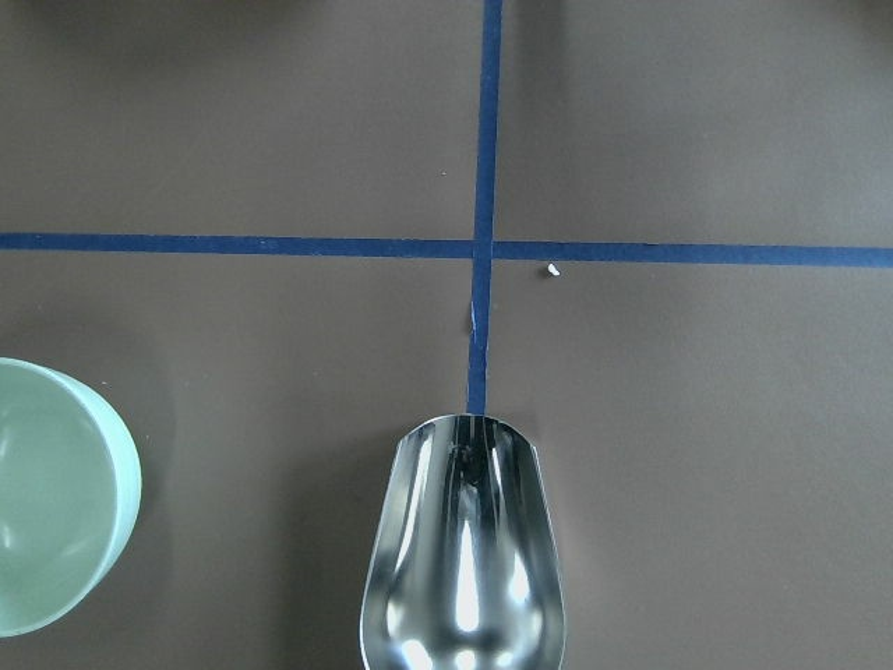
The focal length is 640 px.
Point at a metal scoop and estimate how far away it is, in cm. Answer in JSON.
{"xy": [463, 585], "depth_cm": 31.7}
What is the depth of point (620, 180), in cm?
34.5
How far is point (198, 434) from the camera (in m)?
0.364
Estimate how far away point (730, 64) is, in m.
0.342
